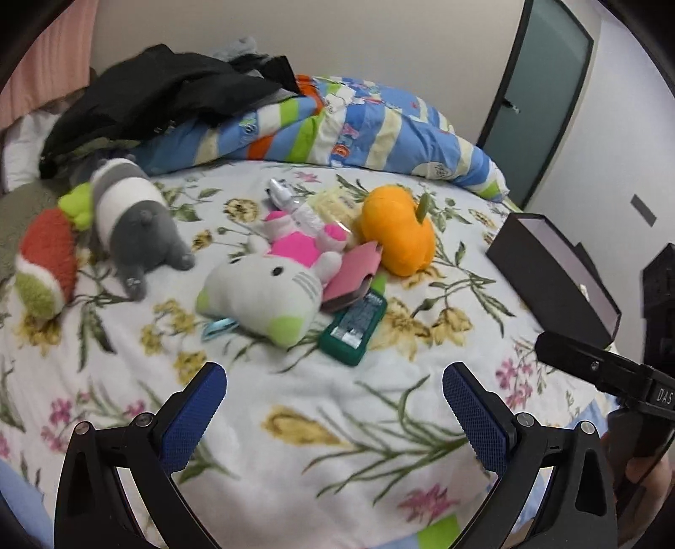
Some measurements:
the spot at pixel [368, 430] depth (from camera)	0.232m
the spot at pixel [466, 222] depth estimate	0.562m
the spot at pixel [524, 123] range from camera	1.137m
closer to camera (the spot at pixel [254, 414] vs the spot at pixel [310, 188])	the spot at pixel [254, 414]
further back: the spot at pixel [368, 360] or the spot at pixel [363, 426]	the spot at pixel [368, 360]
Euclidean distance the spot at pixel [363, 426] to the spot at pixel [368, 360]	0.078m
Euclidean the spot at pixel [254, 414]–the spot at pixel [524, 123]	2.042m
